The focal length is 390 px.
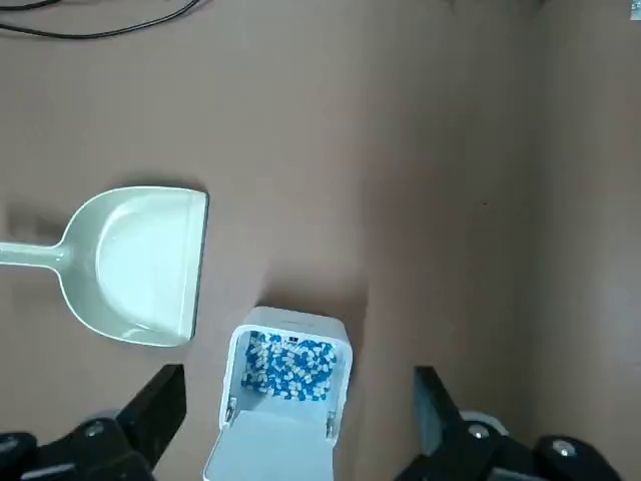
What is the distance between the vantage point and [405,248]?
581 millimetres

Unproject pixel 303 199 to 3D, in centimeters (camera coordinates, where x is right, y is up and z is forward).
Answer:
(-2.7, 6.8, 57.4)

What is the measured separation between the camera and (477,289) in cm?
58.8

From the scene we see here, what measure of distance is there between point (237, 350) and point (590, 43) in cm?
65.5

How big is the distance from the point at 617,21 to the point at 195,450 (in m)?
0.896

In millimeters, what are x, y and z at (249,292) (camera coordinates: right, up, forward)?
(-109, -69, 585)

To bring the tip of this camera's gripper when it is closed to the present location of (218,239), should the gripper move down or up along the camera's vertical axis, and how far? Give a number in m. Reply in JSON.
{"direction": "up", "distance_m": 0.060}

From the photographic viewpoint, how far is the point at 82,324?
0.587 m

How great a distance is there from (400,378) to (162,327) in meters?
0.371

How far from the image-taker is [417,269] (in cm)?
58.4

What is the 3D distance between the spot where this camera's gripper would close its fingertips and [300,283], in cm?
42.9

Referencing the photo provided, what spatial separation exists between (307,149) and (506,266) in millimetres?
345

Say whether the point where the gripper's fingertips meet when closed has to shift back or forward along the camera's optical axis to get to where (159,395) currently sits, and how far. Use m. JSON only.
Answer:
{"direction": "back", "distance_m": 0.038}

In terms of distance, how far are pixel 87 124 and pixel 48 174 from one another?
9.5 cm

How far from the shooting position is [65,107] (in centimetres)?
55.8

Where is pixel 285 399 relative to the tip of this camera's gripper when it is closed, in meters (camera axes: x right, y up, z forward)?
(-0.047, -0.182, 0.431)

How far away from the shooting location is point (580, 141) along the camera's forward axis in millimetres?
570

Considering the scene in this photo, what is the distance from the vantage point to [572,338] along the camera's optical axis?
59.4 centimetres

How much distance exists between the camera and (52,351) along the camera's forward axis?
23.20 inches

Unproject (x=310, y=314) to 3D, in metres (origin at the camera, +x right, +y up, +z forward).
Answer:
(-0.017, -0.101, 0.579)

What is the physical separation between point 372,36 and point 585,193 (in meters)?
0.393

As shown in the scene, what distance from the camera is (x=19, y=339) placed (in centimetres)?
58.7
